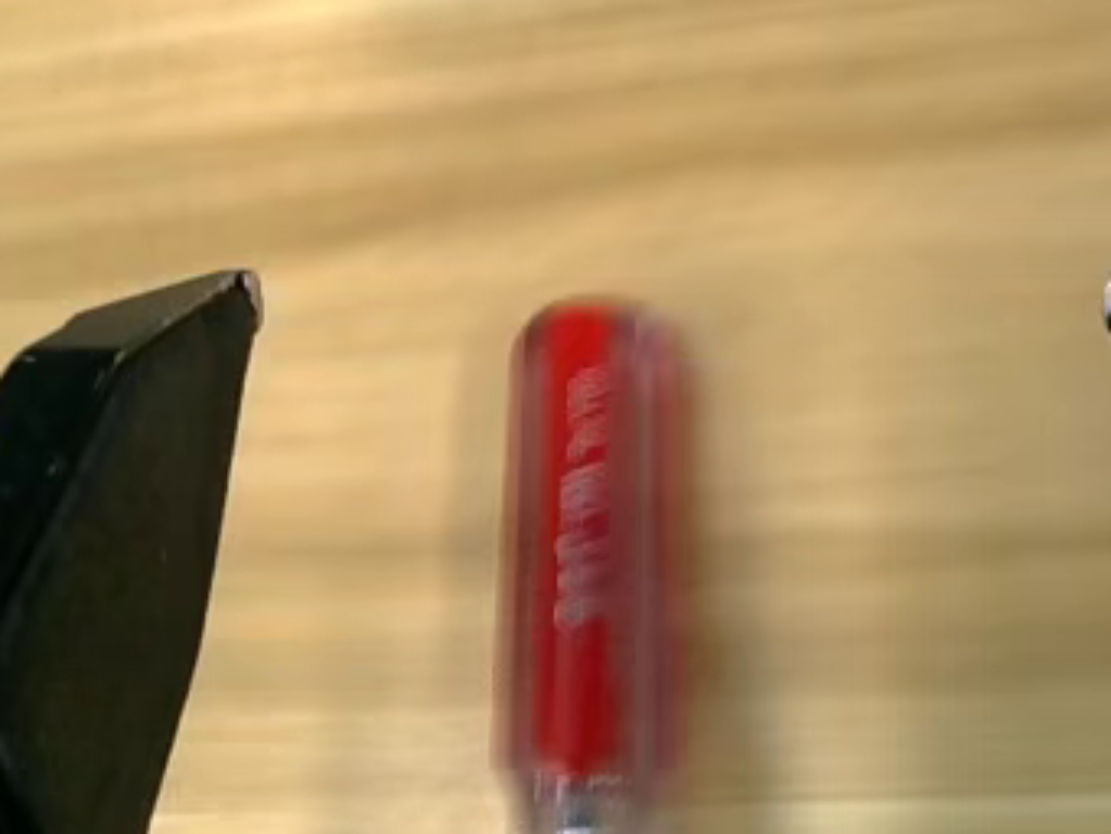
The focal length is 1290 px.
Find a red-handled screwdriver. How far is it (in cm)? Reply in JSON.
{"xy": [591, 623], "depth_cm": 15.8}
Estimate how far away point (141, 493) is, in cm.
7.9
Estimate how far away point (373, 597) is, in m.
0.175
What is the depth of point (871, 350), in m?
0.177
